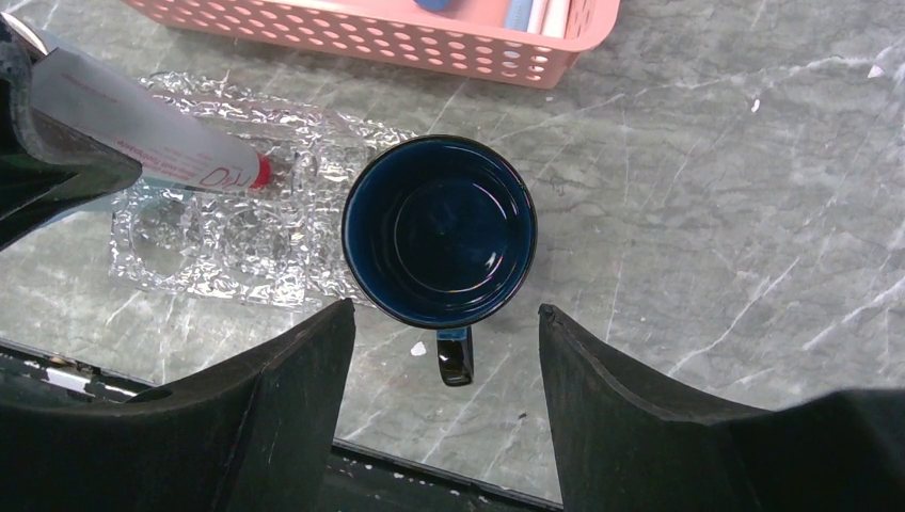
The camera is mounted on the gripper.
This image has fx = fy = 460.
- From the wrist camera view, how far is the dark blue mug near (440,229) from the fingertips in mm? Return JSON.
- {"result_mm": 143}
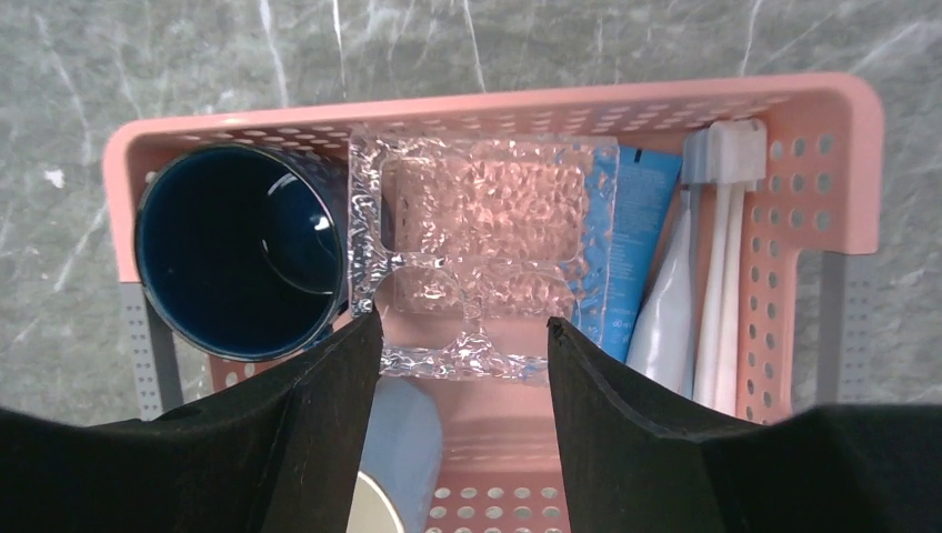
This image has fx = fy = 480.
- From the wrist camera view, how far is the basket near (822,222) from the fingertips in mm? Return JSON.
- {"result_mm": 149}
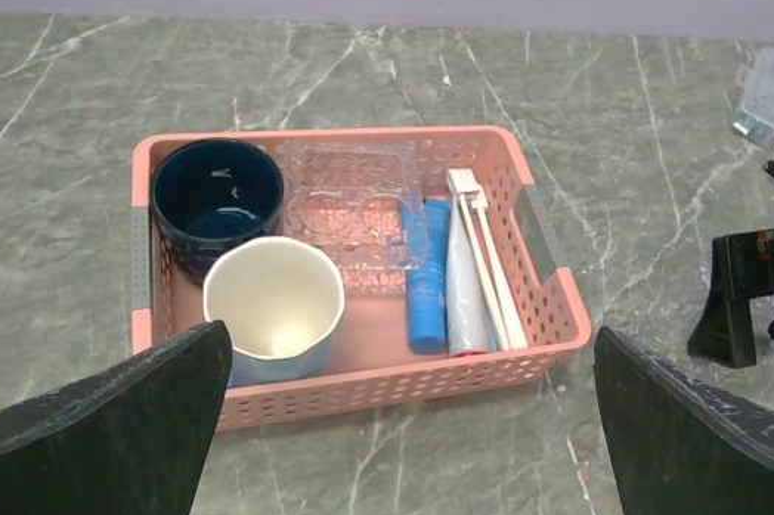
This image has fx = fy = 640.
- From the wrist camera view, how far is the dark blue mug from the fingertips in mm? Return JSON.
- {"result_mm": 377}
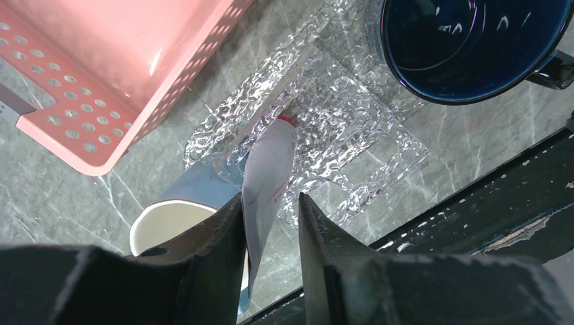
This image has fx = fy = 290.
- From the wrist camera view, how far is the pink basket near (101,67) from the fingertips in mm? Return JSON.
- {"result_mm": 216}
